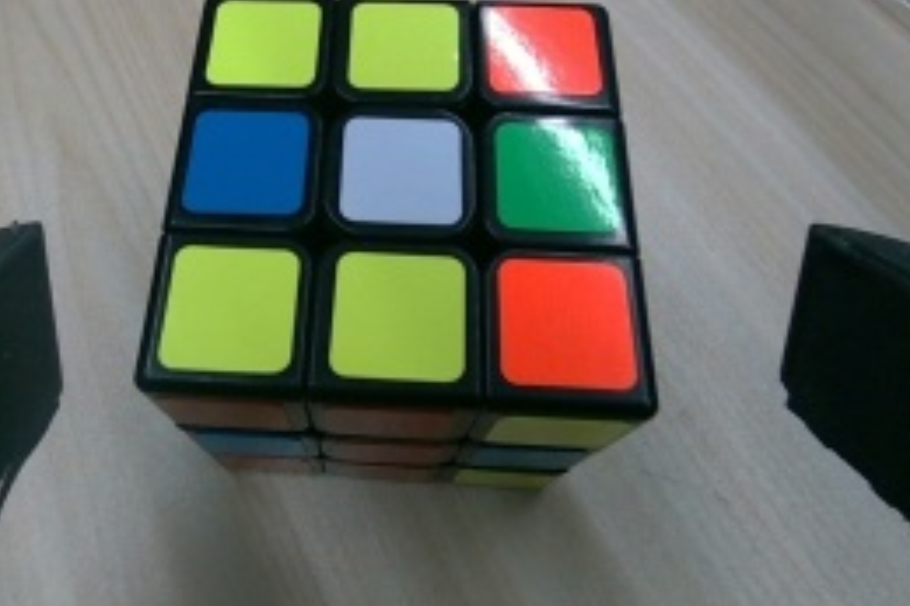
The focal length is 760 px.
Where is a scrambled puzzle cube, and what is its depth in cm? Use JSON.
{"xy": [397, 327], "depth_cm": 8.7}
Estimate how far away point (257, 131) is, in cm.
10.0
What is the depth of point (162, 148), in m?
0.164
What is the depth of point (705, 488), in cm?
12.9
